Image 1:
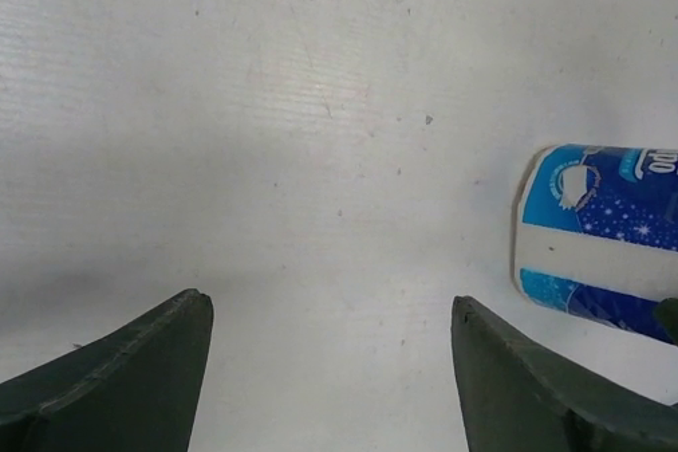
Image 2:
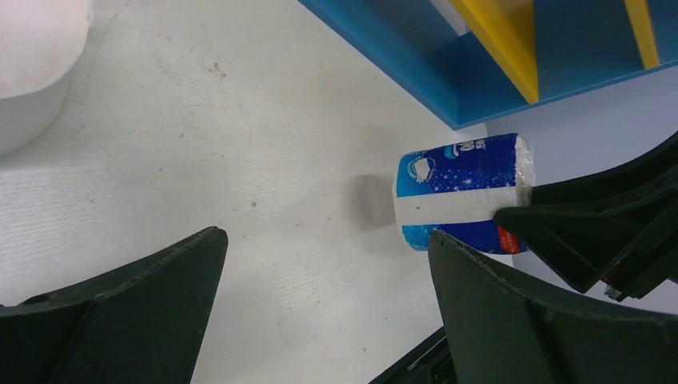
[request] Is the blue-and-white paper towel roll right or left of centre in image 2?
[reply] Right
